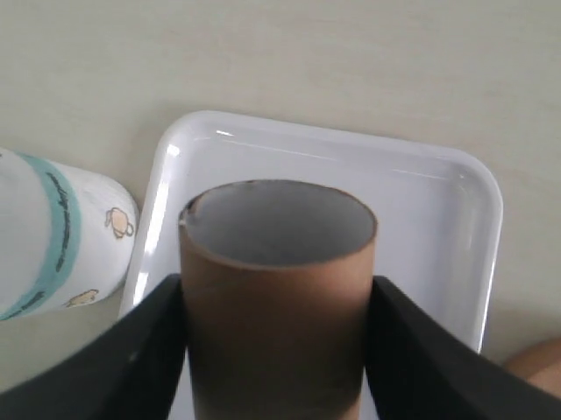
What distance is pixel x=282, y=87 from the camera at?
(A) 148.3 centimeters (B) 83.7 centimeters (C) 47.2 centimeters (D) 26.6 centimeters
D
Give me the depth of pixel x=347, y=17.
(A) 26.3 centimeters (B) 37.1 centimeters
A
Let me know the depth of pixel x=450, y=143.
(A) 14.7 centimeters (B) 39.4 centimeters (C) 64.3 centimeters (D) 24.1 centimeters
D
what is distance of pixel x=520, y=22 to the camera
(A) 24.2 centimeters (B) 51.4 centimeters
A
